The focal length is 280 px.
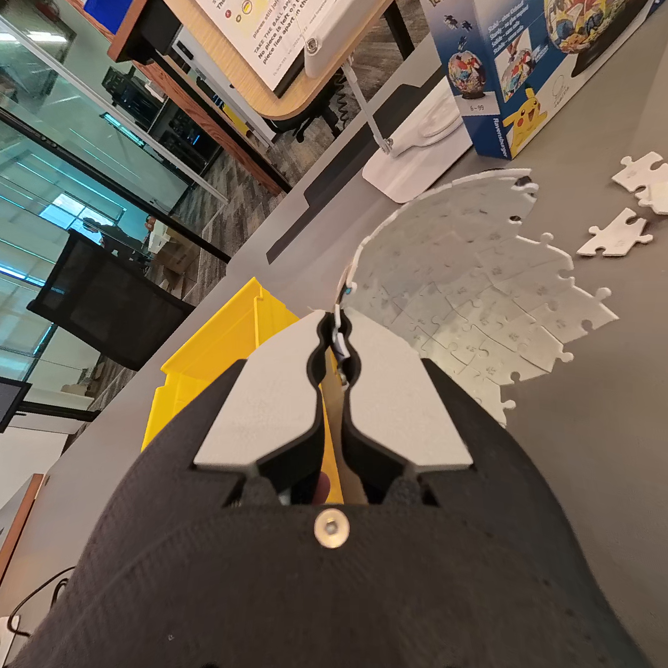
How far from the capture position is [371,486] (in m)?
0.23

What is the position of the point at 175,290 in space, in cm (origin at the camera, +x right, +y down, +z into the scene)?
(-206.8, -57.0, 365.7)

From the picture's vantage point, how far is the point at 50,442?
387.5cm

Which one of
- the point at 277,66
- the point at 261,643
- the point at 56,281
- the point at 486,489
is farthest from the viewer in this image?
the point at 56,281

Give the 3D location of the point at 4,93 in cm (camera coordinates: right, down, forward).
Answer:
(-428.4, -312.2, 364.2)

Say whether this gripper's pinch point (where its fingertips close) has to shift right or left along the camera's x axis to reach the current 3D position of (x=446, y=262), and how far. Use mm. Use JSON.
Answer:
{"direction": "right", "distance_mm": 64}

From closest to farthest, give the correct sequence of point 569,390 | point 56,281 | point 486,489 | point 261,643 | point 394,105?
point 261,643 → point 486,489 → point 569,390 → point 394,105 → point 56,281

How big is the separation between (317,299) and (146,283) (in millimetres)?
847

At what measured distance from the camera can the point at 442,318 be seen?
0.18 m

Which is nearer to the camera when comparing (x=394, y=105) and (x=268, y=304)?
(x=268, y=304)

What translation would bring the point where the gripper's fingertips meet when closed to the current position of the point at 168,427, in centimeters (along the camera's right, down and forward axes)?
(-4.2, 3.4, -7.2)

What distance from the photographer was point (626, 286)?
18.3cm

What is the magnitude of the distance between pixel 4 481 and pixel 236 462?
5426 millimetres

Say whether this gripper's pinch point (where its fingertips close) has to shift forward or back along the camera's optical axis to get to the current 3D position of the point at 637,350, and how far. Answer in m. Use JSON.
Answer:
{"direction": "forward", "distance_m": 0.025}

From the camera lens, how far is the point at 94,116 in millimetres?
4452

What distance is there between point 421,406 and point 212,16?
1.408ft

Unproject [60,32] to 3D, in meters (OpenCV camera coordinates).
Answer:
(-3.920, -4.313, 4.009)

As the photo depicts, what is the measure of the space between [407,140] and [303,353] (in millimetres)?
432

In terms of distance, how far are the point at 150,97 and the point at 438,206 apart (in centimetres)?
656.2

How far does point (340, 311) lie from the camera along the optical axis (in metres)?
0.12

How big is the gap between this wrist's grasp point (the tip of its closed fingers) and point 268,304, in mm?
188

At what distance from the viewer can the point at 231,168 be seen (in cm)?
443.8

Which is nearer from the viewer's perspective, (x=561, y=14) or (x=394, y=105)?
(x=561, y=14)

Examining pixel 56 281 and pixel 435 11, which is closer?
pixel 435 11

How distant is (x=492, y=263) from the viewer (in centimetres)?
15.9

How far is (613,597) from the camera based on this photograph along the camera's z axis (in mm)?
138

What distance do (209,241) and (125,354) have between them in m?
2.85
